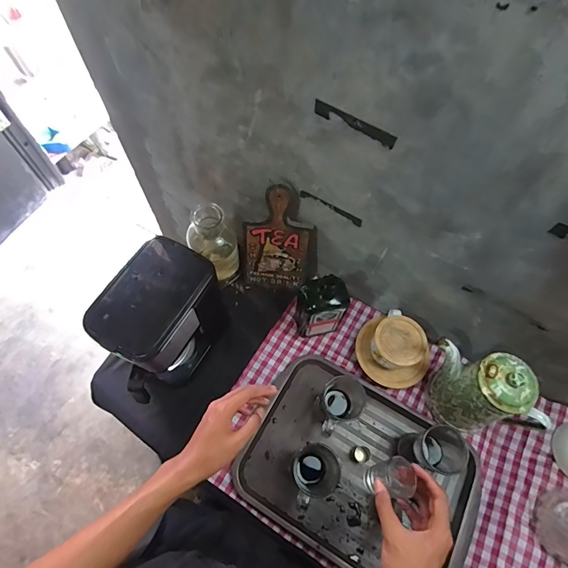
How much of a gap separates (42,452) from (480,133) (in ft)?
5.409

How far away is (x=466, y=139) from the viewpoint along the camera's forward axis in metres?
0.418

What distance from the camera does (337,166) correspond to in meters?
0.564

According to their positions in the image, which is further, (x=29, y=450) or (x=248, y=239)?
(x=29, y=450)

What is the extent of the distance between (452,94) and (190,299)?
441 mm

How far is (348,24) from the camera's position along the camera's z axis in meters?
0.393

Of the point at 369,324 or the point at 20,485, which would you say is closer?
the point at 369,324

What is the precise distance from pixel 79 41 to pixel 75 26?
0.030 metres

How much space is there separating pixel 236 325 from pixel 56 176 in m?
1.699

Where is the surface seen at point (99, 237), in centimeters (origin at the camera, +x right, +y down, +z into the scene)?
(-95.7, -24.1, 187.7)

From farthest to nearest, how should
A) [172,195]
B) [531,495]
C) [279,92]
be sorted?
[172,195] > [531,495] > [279,92]

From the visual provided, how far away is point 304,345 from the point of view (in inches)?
31.81

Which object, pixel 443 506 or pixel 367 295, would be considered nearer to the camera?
pixel 443 506

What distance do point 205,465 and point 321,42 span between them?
526mm

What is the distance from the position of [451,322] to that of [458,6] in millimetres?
550

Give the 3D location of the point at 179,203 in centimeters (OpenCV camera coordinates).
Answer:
(-27.6, -21.4, 96.3)

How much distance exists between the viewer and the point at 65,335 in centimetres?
152.9

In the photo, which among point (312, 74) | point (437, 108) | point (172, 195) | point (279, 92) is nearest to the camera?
point (437, 108)

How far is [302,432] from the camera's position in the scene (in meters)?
0.728

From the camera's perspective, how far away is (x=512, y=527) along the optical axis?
25.55 inches

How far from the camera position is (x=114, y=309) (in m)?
0.552

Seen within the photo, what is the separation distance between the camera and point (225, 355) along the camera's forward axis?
80.1 cm

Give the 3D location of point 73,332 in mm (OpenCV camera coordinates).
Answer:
(-889, 206, 1535)
